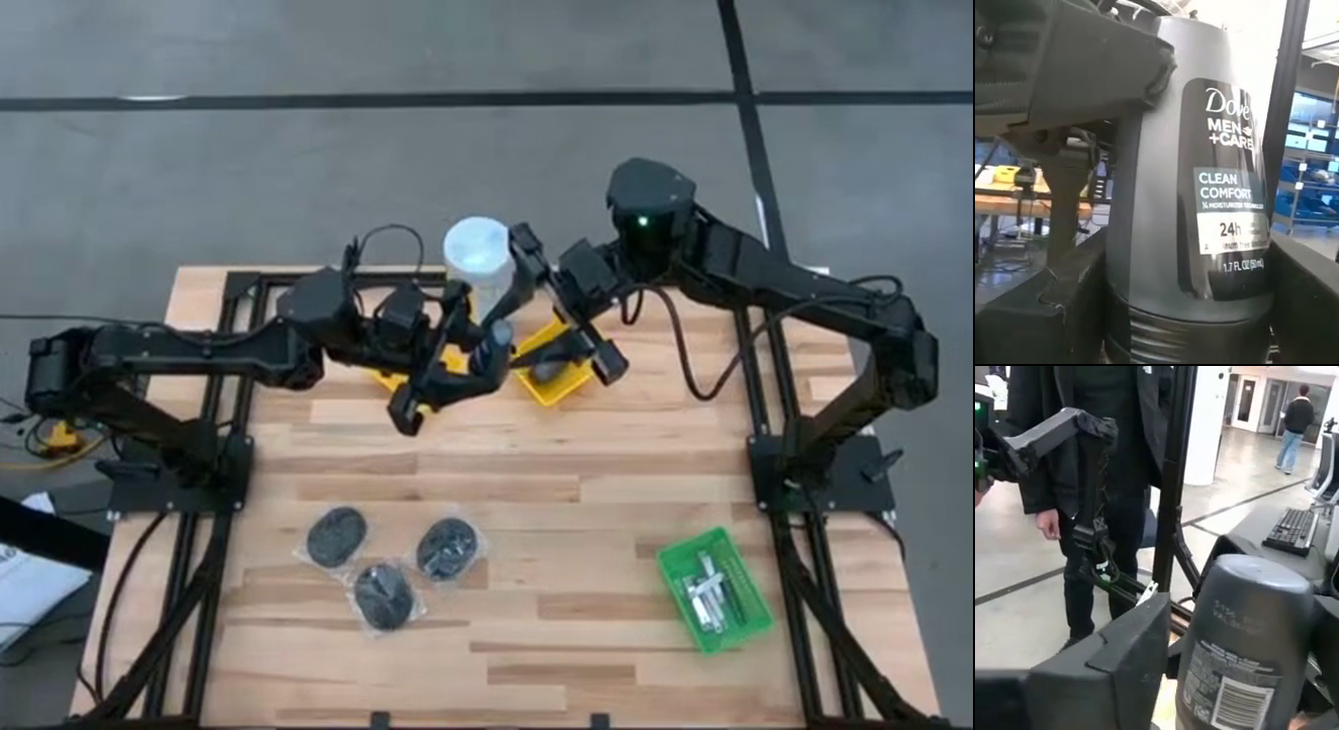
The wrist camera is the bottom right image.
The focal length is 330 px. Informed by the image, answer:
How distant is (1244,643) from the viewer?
0.085 meters

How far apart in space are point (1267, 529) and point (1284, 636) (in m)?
1.149

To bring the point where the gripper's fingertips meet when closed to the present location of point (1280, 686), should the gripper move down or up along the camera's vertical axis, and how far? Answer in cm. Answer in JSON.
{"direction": "down", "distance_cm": 1.8}

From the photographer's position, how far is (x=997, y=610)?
81.39 inches

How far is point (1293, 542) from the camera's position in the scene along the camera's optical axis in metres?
1.055

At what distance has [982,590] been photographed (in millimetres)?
2200

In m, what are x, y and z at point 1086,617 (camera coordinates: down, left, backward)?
(0.337, 0.333, -1.670)

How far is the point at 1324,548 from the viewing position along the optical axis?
1.065 metres

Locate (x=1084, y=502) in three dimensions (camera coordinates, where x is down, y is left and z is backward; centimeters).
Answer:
(-10.8, 17.0, -83.0)

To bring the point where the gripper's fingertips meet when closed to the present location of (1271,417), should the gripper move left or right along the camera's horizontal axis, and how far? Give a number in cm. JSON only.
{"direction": "right", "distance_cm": 188.7}

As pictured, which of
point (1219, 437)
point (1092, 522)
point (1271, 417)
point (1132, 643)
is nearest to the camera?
point (1132, 643)

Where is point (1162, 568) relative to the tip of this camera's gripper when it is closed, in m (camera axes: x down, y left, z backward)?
(0.026, 0.013, -0.620)

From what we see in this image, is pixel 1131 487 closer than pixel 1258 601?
No

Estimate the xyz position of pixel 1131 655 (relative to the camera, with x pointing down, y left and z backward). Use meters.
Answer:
(0.023, 0.005, -0.071)

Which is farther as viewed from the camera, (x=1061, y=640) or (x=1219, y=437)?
(x=1219, y=437)

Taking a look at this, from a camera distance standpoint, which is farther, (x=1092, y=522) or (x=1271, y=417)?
(x=1271, y=417)

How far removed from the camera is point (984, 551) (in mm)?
2624

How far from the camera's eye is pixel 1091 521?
836 mm

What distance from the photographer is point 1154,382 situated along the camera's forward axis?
960mm

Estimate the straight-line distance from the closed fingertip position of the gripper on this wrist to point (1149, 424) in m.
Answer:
0.966

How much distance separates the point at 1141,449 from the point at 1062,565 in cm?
163.7

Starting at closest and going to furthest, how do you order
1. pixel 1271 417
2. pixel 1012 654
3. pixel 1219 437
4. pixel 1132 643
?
1. pixel 1132 643
2. pixel 1012 654
3. pixel 1219 437
4. pixel 1271 417

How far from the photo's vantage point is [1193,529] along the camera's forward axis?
3444mm

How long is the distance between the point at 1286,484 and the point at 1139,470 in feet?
14.495

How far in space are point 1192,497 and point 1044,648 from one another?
117.06 inches

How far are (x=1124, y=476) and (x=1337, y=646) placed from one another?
1.061 meters

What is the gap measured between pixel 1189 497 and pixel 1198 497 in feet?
0.398
